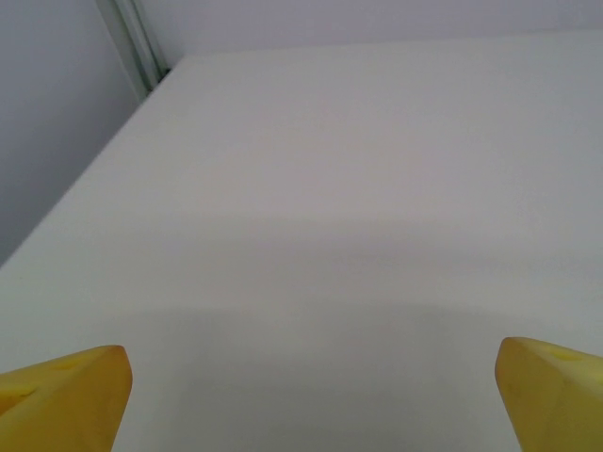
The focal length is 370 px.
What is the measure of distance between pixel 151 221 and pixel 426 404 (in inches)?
7.83

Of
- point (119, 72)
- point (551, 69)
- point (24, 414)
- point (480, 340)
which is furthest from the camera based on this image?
point (119, 72)

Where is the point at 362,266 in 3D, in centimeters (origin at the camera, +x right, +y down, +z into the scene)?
(3.6, 2.3, 21.0)

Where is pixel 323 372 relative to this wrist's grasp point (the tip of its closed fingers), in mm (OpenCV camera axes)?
(9, 32, 75)

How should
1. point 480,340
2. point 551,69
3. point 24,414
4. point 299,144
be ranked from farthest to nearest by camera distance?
1. point 551,69
2. point 299,144
3. point 480,340
4. point 24,414

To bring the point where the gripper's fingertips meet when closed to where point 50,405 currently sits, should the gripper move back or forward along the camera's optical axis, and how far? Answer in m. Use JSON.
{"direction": "back", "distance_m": 0.025}

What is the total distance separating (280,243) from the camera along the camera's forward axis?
0.228m

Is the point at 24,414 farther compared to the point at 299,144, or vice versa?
the point at 299,144

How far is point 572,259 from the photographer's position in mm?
200

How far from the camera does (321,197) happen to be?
25.5cm

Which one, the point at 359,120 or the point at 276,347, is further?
the point at 359,120

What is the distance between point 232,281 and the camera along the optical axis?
21.0 centimetres

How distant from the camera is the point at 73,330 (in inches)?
7.70

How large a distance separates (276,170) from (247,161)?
0.028 metres

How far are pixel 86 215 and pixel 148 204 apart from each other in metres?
0.045

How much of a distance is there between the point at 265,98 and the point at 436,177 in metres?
0.194

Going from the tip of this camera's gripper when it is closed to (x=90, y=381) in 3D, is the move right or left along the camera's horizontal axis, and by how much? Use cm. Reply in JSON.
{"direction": "left", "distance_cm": 4.7}

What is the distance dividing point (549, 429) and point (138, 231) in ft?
0.778

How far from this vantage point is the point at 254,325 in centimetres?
18.9

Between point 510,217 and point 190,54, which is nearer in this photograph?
point 510,217

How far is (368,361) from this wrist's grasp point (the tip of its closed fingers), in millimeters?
88

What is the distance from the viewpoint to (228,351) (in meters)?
0.180

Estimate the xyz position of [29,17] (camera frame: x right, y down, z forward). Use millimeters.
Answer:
(-239, -185, 326)

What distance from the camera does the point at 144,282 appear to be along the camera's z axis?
21.5 centimetres

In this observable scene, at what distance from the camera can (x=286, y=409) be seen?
15.8 cm

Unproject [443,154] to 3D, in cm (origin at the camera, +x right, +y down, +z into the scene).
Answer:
(10.9, -5.3, 27.6)

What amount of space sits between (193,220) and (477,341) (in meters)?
0.182
